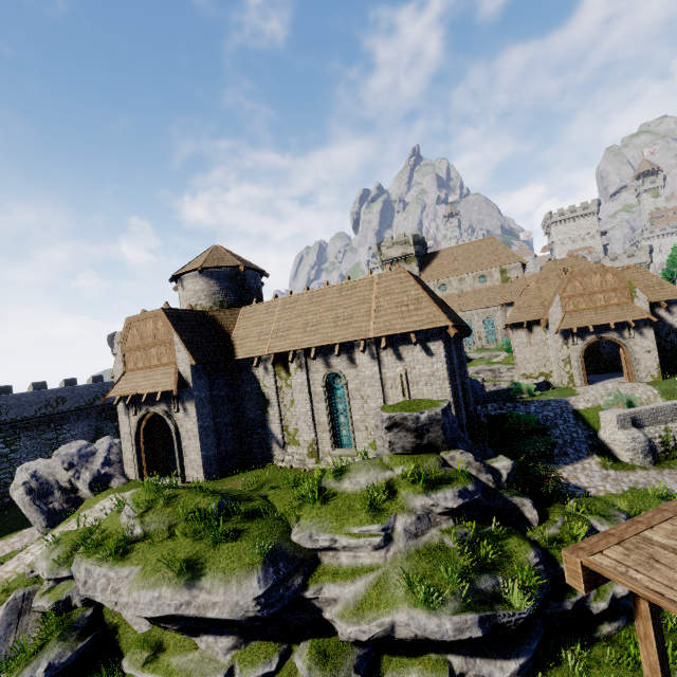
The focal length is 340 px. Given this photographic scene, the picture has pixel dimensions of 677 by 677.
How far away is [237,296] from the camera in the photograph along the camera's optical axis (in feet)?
71.2

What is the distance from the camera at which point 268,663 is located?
8.95 metres

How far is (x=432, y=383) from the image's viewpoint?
48.3 feet

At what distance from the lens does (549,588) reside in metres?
9.44

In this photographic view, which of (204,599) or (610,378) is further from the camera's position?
(610,378)

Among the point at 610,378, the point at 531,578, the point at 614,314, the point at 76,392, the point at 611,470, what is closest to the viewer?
the point at 531,578

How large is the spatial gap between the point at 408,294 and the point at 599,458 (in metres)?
13.7

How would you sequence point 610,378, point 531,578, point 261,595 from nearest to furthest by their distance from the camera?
point 261,595 → point 531,578 → point 610,378

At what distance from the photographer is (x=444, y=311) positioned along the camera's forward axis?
52.0 feet

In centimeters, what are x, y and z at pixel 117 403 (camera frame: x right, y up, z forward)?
(-1192, -352, 1830)

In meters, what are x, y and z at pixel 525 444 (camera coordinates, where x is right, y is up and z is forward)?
(10.48, -5.97, 19.00)

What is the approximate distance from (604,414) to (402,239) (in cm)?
4328

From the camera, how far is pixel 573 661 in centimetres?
906

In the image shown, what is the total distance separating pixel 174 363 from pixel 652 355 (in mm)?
32799

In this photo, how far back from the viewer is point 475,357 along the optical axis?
4562 cm

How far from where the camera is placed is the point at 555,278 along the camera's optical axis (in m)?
35.7

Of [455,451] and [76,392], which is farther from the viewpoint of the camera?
[76,392]

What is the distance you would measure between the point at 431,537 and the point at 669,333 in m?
30.0

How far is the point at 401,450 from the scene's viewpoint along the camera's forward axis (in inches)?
471

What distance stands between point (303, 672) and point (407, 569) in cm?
343

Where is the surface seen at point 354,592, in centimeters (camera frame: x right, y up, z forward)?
(43, -663, 883)

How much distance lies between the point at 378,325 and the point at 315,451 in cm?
715

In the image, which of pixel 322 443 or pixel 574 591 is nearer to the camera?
pixel 574 591
